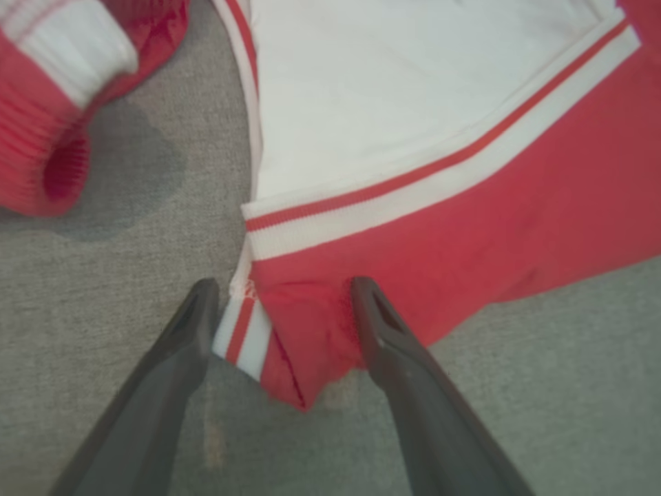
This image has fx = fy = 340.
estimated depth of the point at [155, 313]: 9.5 centimetres
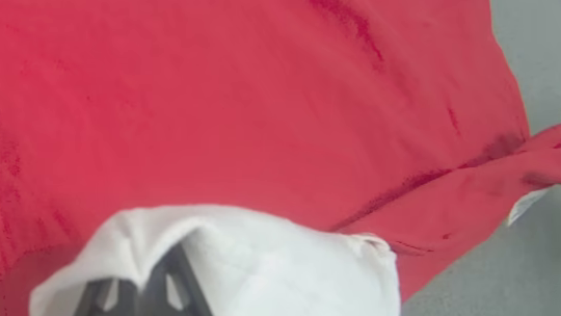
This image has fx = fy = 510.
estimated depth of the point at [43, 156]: 16.0 centimetres
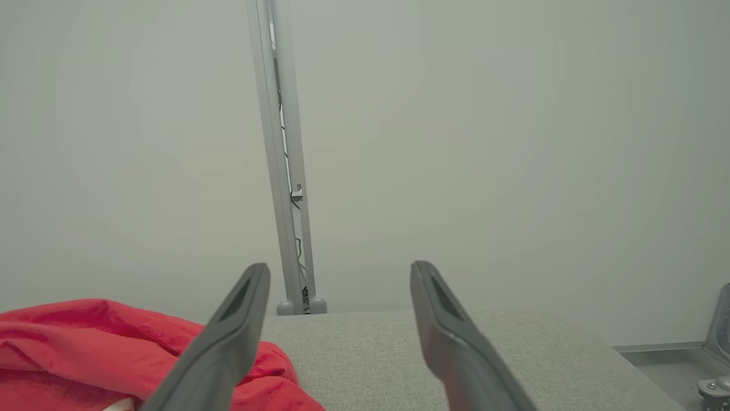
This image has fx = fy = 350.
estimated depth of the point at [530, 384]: 34.4 centimetres
